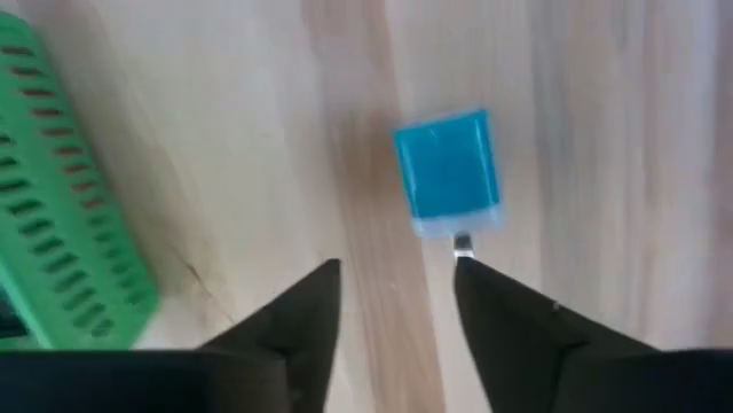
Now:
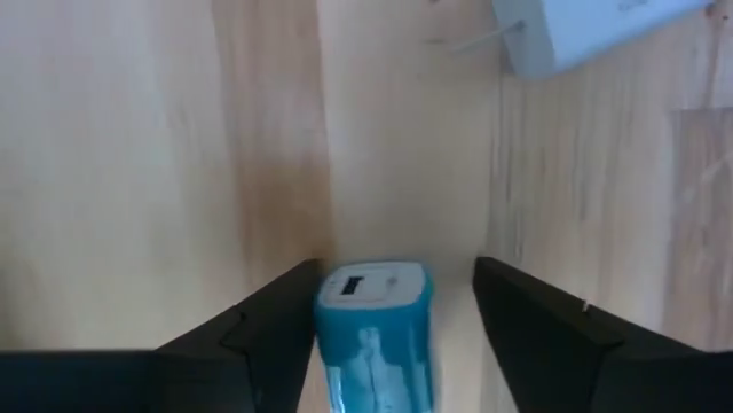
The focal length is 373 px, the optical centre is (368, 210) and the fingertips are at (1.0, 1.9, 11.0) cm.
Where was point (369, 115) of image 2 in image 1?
out of view
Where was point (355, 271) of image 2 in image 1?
[422, 125]
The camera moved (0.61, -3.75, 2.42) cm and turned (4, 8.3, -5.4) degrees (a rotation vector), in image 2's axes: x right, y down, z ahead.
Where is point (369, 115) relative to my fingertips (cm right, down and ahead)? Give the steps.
In image 1: out of view, so can't triangulate
Depth by eye ≈ 9.7 cm
Right of the camera = (x − centre x) × depth ÷ focal length = (369 − 368) × 9.7 ÷ 373 = 0.0 cm
Down from the camera = (y − centre y) × depth ÷ focal length = (115 − 210) × 9.7 ÷ 373 = -2.5 cm
Offset = (right, down, depth) − fingertips = (0.0, -2.5, 9.7) − (1.0, 1.9, 11.0) = (-1.0, -4.4, -1.3) cm
Is that point where the fingertips would close? no
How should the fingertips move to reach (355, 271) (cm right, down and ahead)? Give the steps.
In image 1: (422, 125)
Lens distortion: small
With the camera's turn undone = (422, 125) rotated by (-4, -8.3, 5.4) degrees = (374, 156)
Parallax in y = 156 − 271 = -115 px
Pixels from centre = 156 − 210 = -54 px
Depth = (focal length × move down − pixels from centre × move ahead) ÷ parallax = (373 × (-3.75) − (-54) × 2.42) ÷ (-115) = (-1398.75 − (-130.68)) ÷ (-115) = -1268.07 ÷ (-115) = 11.0 cm
Right of the camera = (x − centre x) × depth ÷ focal length = (355 − 368) × 11.0 ÷ 373 = -0.4 cm
Down from the camera = (y − centre y) × depth ÷ focal length = (271 − 210) × 11.0 ÷ 373 = 1.8 cm
Offset = (right, down, depth) − fingertips = (-0.4, 1.8, 11.0) − (1.0, 1.9, 11.0) = (-1.4, -0.1, 0.0) cm
Is that point where the fingertips would close? yes
